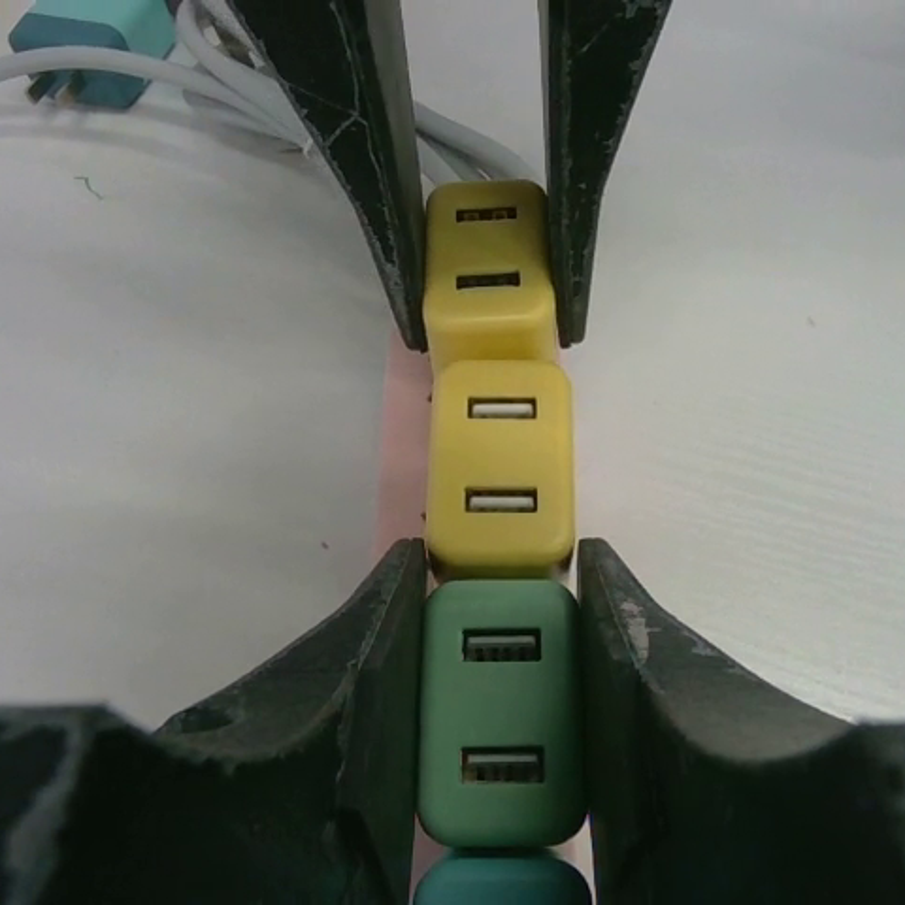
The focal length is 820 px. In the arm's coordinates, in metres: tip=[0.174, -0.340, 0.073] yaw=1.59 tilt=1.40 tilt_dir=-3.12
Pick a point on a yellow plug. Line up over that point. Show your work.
Yellow plug: at (500, 481)
Spot straight below the gripper: (505, 557)
Gap right in the picture ≈ 0.000 m
Gap up in the picture ≈ 0.008 m
Picture right, in the arm's axes = (cos(yaw), sin(yaw)) = (cos(1.59), sin(1.59)) = (-0.019, 1.000)
Picture up, in the arm's axes = (-sin(yaw), cos(yaw)) = (-1.000, -0.019)
Move = gap right × picture right + gap up × picture up = 0.000 × (-0.019, 1.000) + 0.008 × (-1.000, -0.019) = (-0.008, 0.000) m
New position = tip + move = (0.174, -0.340) + (-0.008, 0.000) = (0.166, -0.340) m
Length of the move = √((-0.008)² + 0.000²) = 0.008 m
Lined up already (within 0.02 m)? 0.008 < 0.02, so yes
